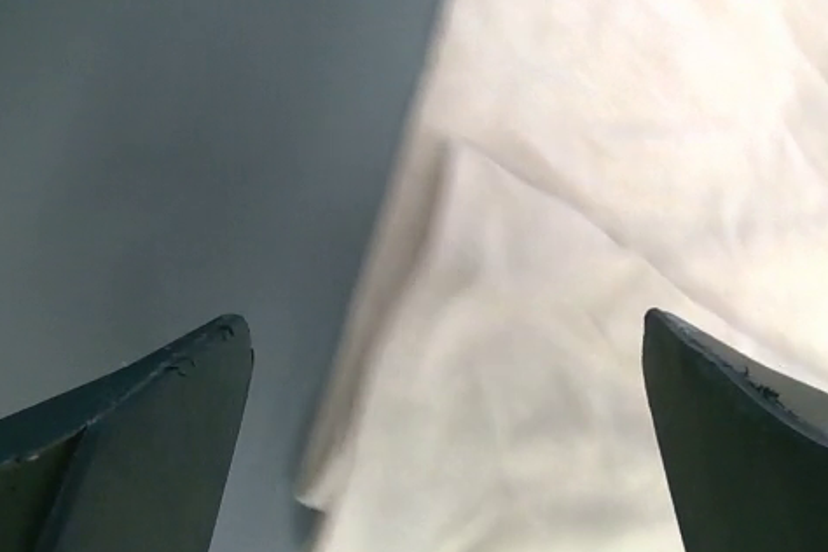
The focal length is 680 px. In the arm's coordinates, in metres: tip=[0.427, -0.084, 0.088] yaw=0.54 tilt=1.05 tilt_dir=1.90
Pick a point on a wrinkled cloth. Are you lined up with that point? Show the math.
Wrinkled cloth: at (703, 96)
Going straight down, the gripper lands at: (370, 333)
Offset right in the image: about 0.128 m
Offset up in the image: about 0.090 m
Image right, in the arm's axes = (cos(yaw), sin(yaw)) = (cos(0.54), sin(0.54)) = (0.858, 0.514)
Image up, in the arm's axes = (-sin(yaw), cos(yaw)) = (-0.514, 0.858)
Move = offset right * image right + offset up * image up = 0.128 * (0.858, 0.514) + 0.090 * (-0.514, 0.858) = (0.064, 0.143) m
Goal = tip + move = (0.427, -0.084) + (0.064, 0.143) = (0.491, 0.059) m
Distance to move = sqrt(0.064^2 + 0.143^2) = 0.157 m
Lined up (within 0.02 m)? 0.157 >= 0.02, so no
